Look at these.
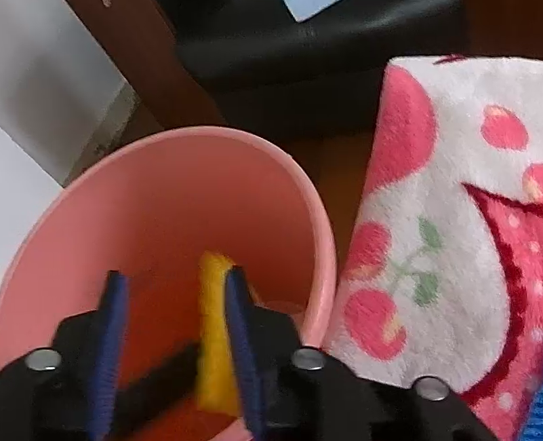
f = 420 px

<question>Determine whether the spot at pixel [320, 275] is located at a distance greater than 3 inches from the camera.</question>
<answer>yes</answer>
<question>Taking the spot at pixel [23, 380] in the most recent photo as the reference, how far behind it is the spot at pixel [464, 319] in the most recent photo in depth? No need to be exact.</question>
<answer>About 4 inches further away.</answer>
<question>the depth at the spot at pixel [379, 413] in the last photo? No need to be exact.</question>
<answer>That's 3 inches.</answer>
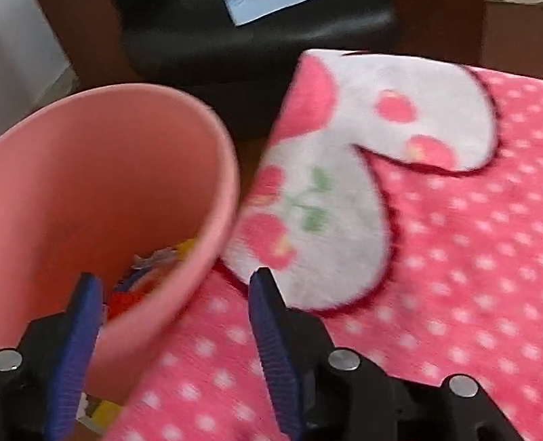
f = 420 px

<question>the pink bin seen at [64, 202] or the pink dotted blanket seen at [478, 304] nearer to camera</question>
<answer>The closer one is the pink dotted blanket.</answer>
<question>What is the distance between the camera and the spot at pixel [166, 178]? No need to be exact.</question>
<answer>Estimated at 13 inches.</answer>
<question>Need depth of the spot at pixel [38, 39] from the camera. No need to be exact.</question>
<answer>About 44 inches.</answer>
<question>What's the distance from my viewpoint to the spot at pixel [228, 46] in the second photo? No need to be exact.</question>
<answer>About 28 inches from the camera.</answer>
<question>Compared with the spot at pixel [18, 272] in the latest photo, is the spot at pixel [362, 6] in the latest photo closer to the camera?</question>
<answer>no</answer>
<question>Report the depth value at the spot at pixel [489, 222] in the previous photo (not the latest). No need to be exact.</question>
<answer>That's 8 inches.</answer>
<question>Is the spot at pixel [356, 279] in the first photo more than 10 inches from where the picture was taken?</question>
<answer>no</answer>
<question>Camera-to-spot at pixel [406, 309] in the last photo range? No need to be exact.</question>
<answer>About 8 inches.</answer>
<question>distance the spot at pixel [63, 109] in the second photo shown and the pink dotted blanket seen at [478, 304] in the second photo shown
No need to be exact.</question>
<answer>The distance is about 13 inches.</answer>
